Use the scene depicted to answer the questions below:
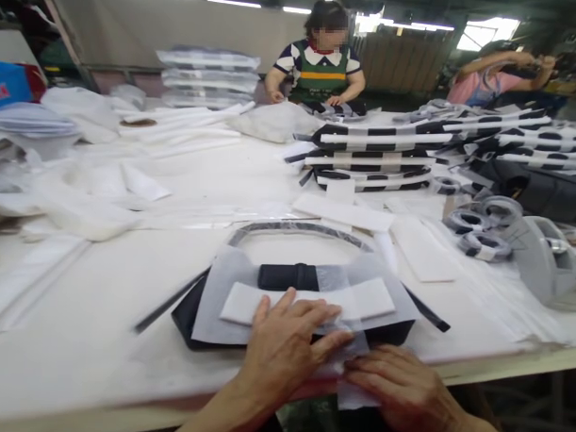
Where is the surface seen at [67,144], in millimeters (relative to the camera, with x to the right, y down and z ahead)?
(-587, -256, 847)

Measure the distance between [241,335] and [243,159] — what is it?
0.692m

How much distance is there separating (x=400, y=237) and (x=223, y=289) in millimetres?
369

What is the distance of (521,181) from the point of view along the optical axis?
23.98 inches

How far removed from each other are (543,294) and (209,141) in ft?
3.507

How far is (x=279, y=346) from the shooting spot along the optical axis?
0.301 metres

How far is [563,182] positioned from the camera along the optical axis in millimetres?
581

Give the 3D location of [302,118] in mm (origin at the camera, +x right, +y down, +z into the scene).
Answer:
(57, -478, 1065)

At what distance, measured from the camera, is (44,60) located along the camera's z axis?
166.60 inches

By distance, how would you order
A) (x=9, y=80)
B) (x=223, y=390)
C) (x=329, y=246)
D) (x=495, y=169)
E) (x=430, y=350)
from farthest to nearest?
(x=9, y=80) > (x=495, y=169) > (x=329, y=246) > (x=430, y=350) > (x=223, y=390)

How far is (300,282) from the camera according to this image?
0.437 meters

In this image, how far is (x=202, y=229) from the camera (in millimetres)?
587

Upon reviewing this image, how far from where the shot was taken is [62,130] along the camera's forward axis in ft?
2.760

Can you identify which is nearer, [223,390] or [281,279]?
[223,390]

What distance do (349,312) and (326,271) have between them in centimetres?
9.8

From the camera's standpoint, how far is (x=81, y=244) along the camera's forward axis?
1.782 feet

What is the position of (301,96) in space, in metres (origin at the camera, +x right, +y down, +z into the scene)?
(0.080, -0.871, 1.586)

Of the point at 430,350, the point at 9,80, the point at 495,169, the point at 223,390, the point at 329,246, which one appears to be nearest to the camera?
the point at 223,390

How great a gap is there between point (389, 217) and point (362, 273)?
0.811 feet

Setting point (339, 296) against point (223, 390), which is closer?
point (223, 390)

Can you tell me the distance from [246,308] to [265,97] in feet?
4.812

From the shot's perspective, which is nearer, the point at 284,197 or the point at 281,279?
the point at 281,279

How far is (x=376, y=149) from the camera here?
67.0 centimetres
